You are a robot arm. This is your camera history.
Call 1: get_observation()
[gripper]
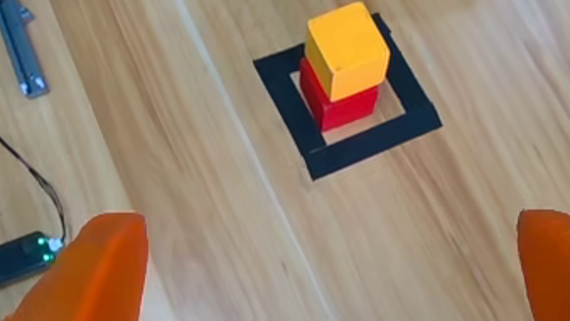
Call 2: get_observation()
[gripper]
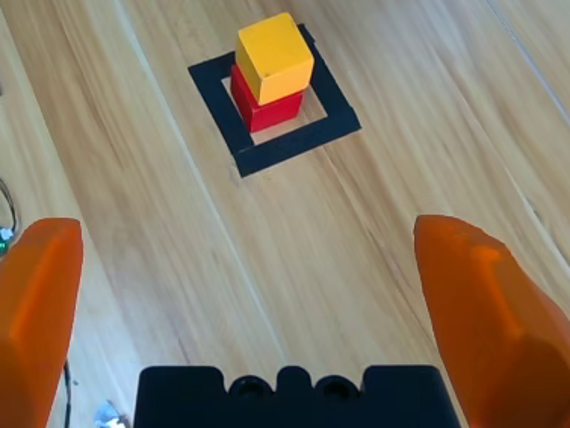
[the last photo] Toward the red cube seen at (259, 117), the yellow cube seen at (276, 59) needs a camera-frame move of 8 mm to the left, 30 mm down and 49 mm forward.
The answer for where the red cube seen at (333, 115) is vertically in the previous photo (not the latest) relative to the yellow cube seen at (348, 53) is down.
